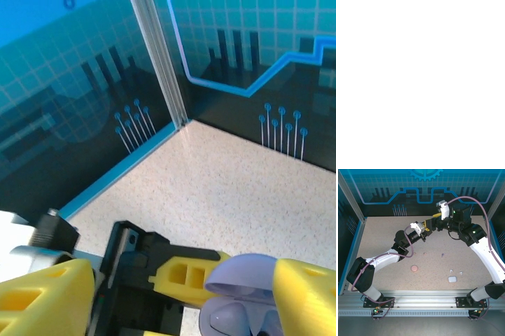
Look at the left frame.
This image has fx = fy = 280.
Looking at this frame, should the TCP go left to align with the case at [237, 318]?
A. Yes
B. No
B.

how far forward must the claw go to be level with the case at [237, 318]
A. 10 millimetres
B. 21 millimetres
A.

